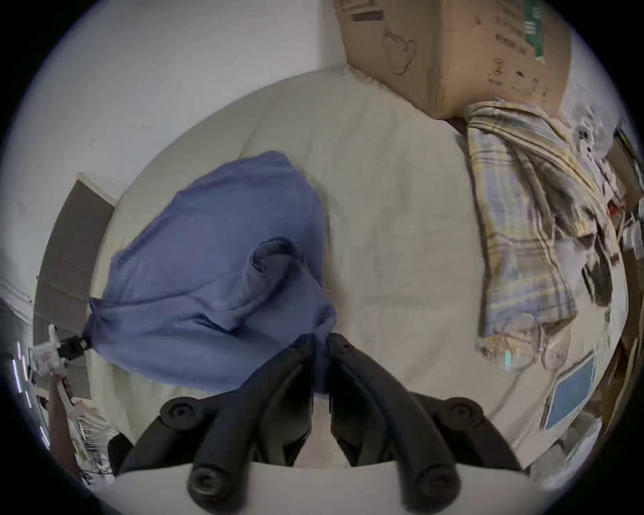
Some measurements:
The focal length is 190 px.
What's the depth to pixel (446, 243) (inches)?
6.7 inches.
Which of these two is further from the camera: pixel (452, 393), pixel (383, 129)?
Pixel (383, 129).
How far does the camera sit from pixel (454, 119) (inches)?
9.6 inches.
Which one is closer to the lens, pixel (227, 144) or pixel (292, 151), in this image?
Pixel (292, 151).
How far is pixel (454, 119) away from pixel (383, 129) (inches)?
6.6 inches.
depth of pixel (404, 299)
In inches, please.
6.4 inches.
